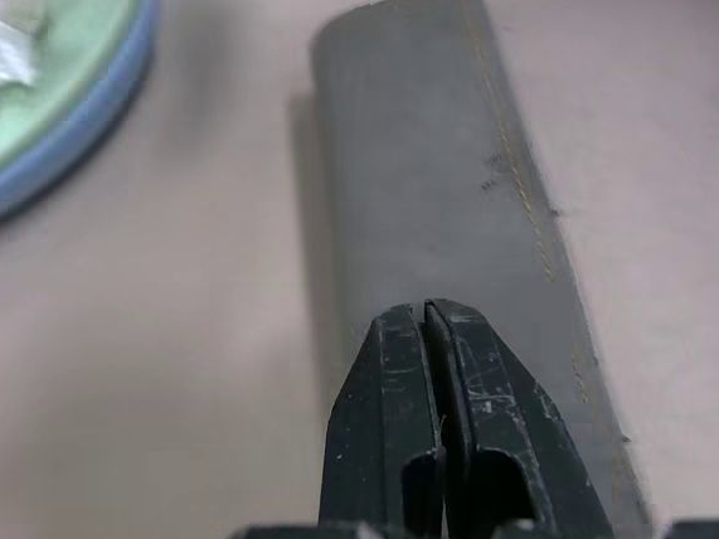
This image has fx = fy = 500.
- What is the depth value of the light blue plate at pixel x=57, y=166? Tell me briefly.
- Approximately 16.4 centimeters.
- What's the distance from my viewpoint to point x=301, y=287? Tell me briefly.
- Looks like 14.9 centimeters.
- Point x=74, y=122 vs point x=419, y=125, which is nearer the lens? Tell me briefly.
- It's point x=419, y=125.
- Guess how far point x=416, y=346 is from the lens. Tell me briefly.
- Point x=416, y=346 sits about 7.9 centimeters away.
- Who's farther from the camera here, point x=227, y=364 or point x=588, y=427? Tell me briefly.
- The farther one is point x=227, y=364.
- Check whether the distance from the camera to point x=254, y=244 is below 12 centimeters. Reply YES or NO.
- NO
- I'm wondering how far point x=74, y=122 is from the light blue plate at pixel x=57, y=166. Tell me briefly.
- 1.6 centimeters or so.
